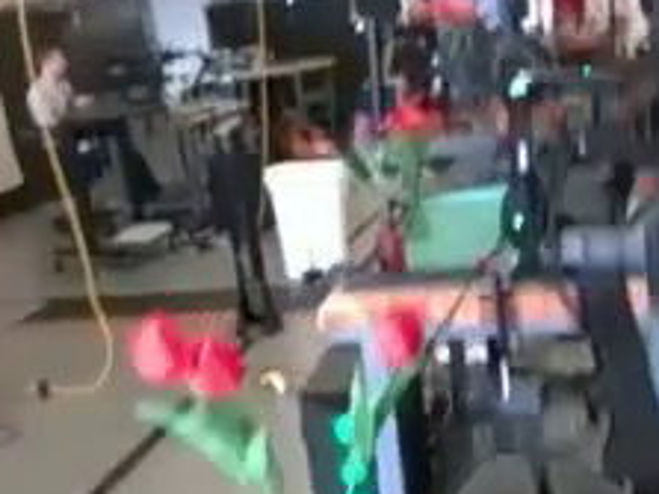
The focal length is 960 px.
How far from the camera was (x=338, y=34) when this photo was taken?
17.027 ft

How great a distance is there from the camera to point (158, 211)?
19.052 ft

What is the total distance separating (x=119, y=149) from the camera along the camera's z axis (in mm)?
5791

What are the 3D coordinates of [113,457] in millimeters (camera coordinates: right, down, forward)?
(-776, 770, 3564)

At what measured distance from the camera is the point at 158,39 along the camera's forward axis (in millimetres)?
5490

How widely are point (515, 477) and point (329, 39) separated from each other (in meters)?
5.216

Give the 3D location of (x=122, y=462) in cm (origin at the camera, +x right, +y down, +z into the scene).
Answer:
(-73.1, 77.7, 349.6)

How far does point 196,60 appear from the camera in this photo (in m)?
5.423

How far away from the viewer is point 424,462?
87.22 inches

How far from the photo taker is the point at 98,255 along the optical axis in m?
5.966

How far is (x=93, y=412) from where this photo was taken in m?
4.047

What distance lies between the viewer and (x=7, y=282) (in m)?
5.798

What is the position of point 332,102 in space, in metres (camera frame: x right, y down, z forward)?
(0.035, -0.750, 5.158)
